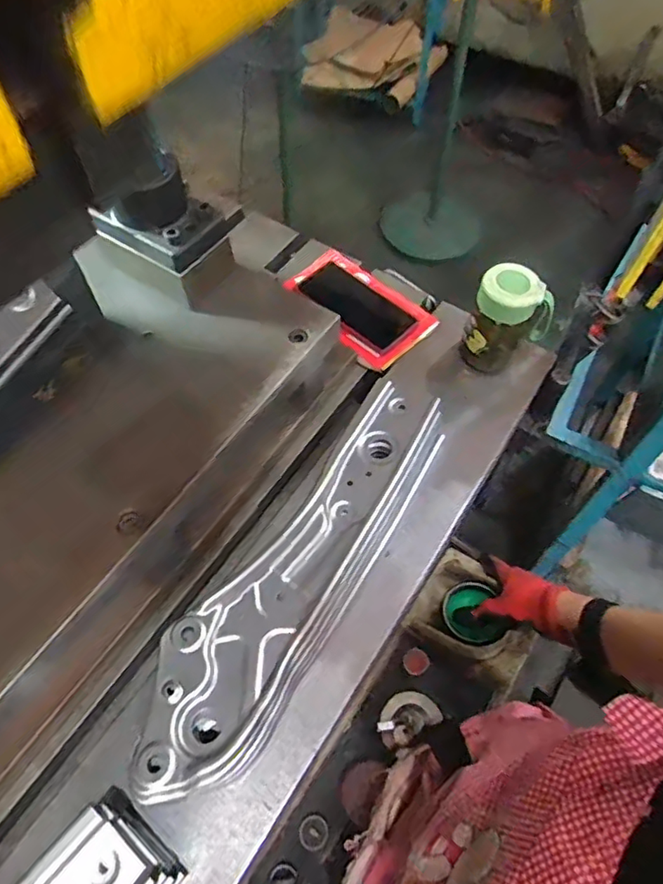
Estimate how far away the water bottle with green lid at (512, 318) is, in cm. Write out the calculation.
Opposite edges: (522, 264), (487, 374)
True size ≈ 13.6 cm
Size in pixels = √((522 − 487)² + (374 − 264)²) = 115 px
Focal length ≈ 560 px
Distance = focal length × true size / size in pixels = 560 × 13.6 / 115 = 66.2 cm
